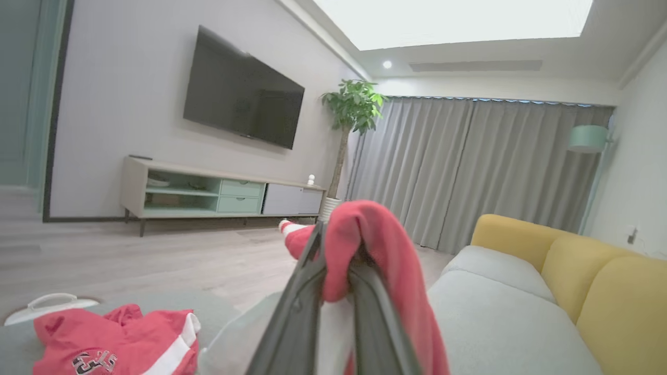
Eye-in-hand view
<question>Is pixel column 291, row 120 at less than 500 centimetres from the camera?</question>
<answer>Yes</answer>
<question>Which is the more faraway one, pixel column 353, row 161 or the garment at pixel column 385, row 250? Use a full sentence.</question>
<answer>Of pixel column 353, row 161 and the garment at pixel column 385, row 250, the more distant from the viewpoint is pixel column 353, row 161.</answer>
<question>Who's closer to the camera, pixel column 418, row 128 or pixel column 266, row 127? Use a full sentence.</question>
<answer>Looking at pixel column 418, row 128 and pixel column 266, row 127, the camera sits closer to pixel column 266, row 127.</answer>
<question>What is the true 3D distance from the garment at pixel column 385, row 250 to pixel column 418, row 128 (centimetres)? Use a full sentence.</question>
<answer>The garment at pixel column 385, row 250 and pixel column 418, row 128 sit about 392 centimetres from each other.</answer>
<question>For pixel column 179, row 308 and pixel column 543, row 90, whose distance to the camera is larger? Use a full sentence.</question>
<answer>As for pixel column 179, row 308 and pixel column 543, row 90, the farther away is pixel column 543, row 90.</answer>
